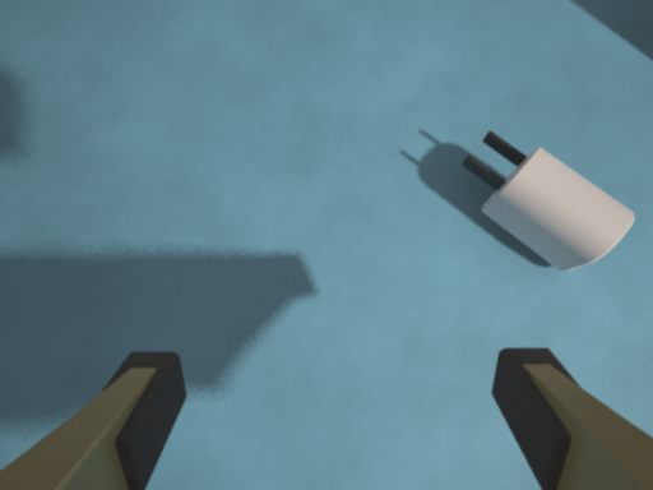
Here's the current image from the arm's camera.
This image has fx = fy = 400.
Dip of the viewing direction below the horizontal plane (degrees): 75
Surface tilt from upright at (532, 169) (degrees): 87
